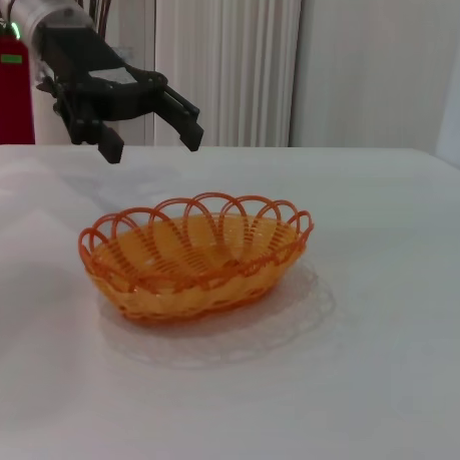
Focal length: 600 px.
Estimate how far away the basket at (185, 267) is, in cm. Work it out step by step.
True span ≈ 15.1 cm
Edge pixels: (92, 280), (310, 229)
Apparent span = √((310 - 92)² + (280 - 229)²) = 224 px
Distance = focal length · true span / apparent span = 600 · 15.1 / 224 = 40.4 cm
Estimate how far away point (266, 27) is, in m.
1.601
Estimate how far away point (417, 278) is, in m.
0.484
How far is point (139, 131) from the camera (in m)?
1.880
